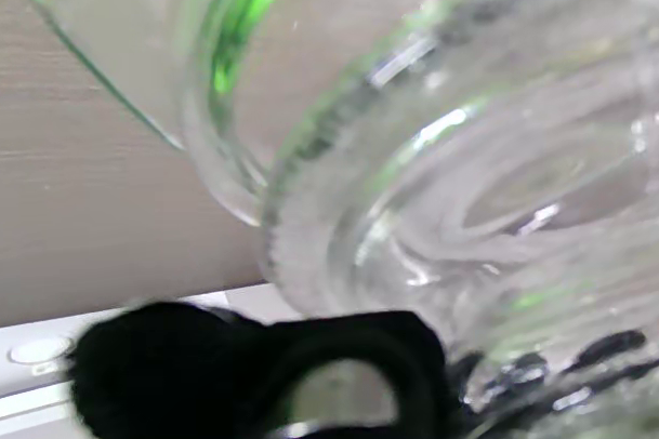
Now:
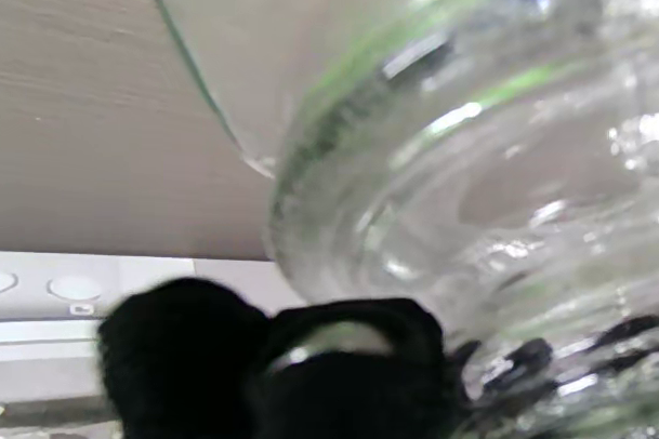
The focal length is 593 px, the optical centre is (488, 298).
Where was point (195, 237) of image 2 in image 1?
[224, 271]
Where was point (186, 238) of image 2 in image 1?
[218, 274]
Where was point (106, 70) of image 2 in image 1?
[91, 127]
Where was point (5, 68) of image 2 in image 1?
[5, 146]
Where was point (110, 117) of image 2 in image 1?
[108, 170]
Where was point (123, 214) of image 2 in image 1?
[147, 260]
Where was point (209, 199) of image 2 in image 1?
[219, 228]
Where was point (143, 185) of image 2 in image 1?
[156, 228]
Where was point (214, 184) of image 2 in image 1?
[219, 212]
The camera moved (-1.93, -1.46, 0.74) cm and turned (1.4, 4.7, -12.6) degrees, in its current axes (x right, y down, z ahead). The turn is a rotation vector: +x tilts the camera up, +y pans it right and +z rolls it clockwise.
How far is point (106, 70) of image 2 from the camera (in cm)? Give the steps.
Match in image 1: (91, 127)
Lens distortion: small
With the camera's turn undone = (91, 127) rotated by (-1.4, -4.7, 12.6) degrees = (70, 41)
Shift in x = 70 - 106 = -36 px
Pixels from centre = 70 - 488 = -418 px
Depth = (focal length * move right - pixels from centre * move ahead) / shift = (593 * (-1.93) - (-418) * 0.74) / (-36) = (-1144.49 - (-309.32)) / (-36) = -835.17 / (-36) = 23.2 cm
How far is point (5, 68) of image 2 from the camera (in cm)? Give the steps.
Match in image 1: (5, 146)
Lens distortion: too large to triangulate
Estimated depth: about 21.3 cm
